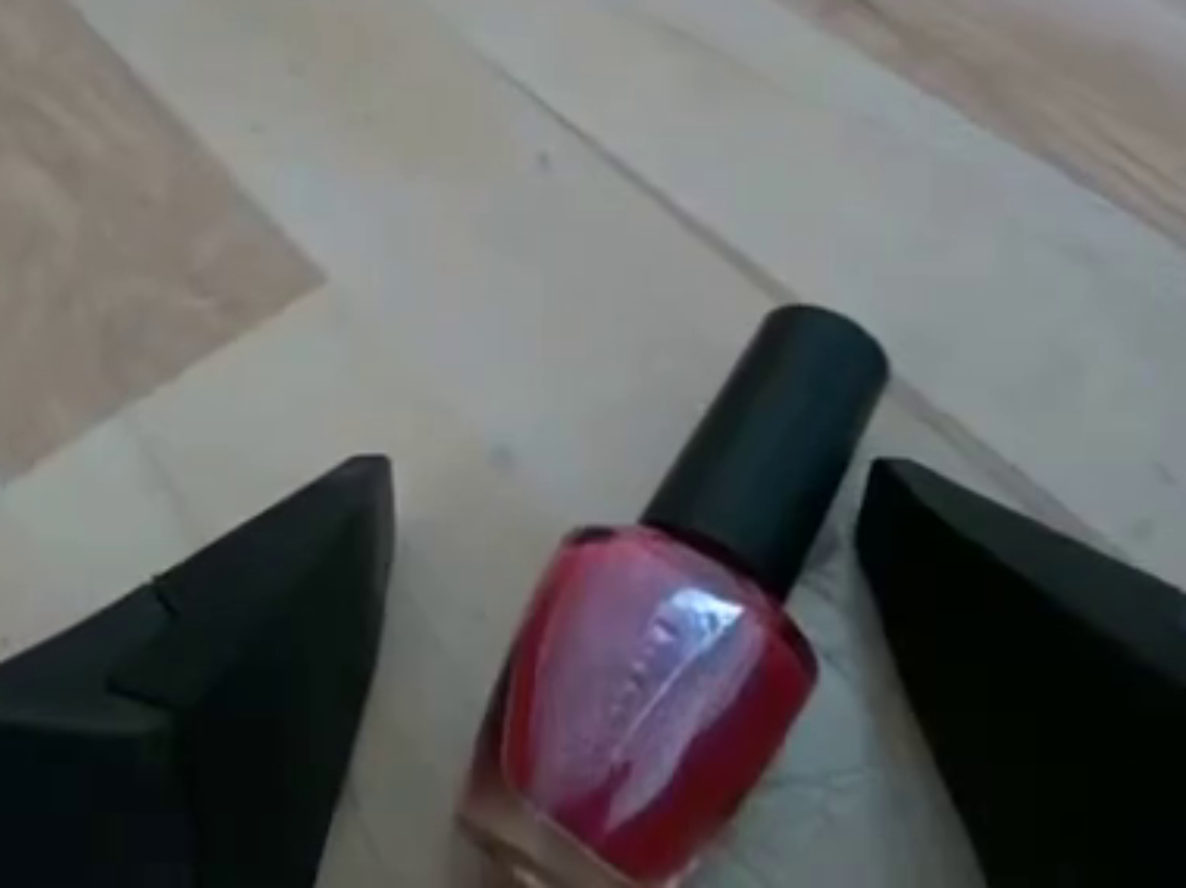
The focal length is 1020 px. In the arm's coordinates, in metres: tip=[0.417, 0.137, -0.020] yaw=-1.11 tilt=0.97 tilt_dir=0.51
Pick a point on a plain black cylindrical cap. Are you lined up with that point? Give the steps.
Plain black cylindrical cap: at (774, 442)
Spot straight below the gripper: (631, 504)
Error right in the picture ≈ 0.014 m
Error up in the picture ≈ 0.001 m
Picture right, in the arm's axes = (cos(yaw), sin(yaw)) = (cos(-1.11), sin(-1.11)) = (0.445, -0.896)
Picture up, in the arm's axes = (-sin(yaw), cos(yaw)) = (0.896, 0.445)
Move = error right × picture right + error up × picture up = 0.014 × (0.445, -0.896) + 0.001 × (0.896, 0.445) = (0.007, -0.012) m
Target = tip + move = (0.417, 0.137) + (0.007, -0.012) = (0.424, 0.125) m
Distance to move = √(0.007² + (-0.012)²) = 0.014 m
Lined up (within 0.02 m)? 0.014 < 0.02, so yes
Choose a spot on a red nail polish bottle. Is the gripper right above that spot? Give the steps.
Red nail polish bottle: at (652, 670)
Spot straight below the gripper: (631, 504)
Error right in the picture ≈ 0.001 m
Error up in the picture ≈ -0.023 m
Picture right, in the arm's axes = (cos(yaw), sin(yaw)) = (cos(-1.11), sin(-1.11)) = (0.445, -0.896)
Picture up, in the arm's axes = (-sin(yaw), cos(yaw)) = (0.896, 0.445)
Move = error right × picture right + error up × picture up = 0.001 × (0.445, -0.896) + (-0.023) × (0.896, 0.445) = (-0.020, -0.011) m
Target = tip + move = (0.417, 0.137) + (-0.020, -0.011) = (0.397, 0.126) m
Distance to move = √((-0.020)² + (-0.011)²) = 0.023 m
Lined up (within 0.02 m)? 0.023 ≥ 0.02, so no
